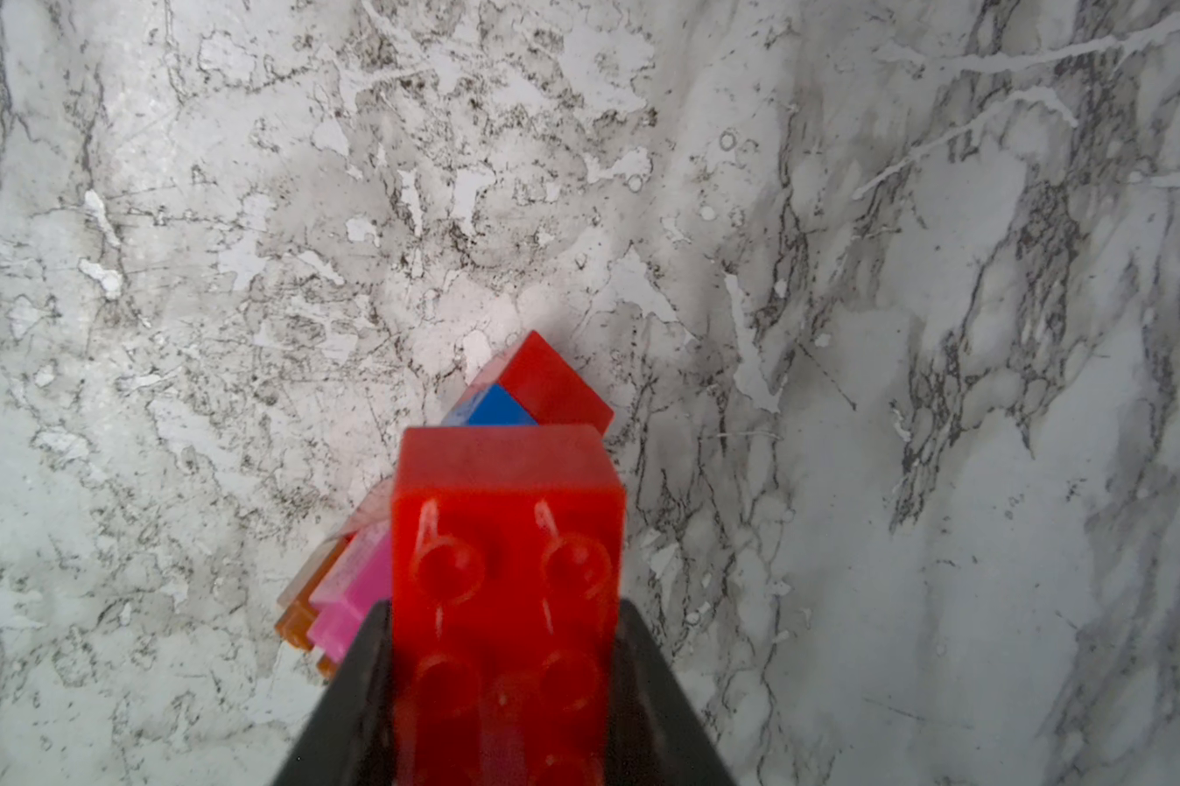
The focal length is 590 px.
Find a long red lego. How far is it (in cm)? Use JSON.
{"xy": [510, 497], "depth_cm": 7.9}
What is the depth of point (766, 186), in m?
0.187
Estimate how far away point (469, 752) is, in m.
0.082
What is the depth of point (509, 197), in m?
0.176
